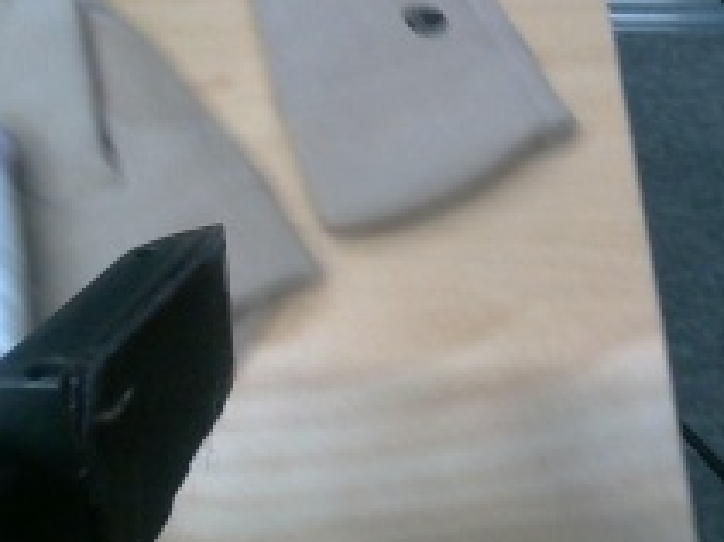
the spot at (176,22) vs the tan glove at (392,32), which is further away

spot at (176,22)

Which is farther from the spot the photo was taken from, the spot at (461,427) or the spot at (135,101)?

spot at (135,101)

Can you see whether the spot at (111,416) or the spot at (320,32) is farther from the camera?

spot at (320,32)

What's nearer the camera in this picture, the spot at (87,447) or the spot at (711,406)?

spot at (87,447)

